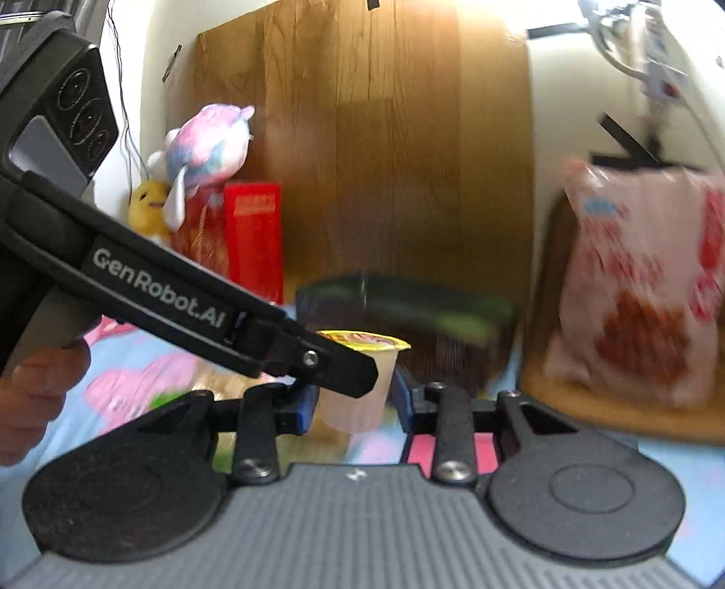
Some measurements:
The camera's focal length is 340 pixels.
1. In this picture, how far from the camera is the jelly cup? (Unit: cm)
Looks like 12.5 cm.
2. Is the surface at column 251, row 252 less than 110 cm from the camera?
Yes.
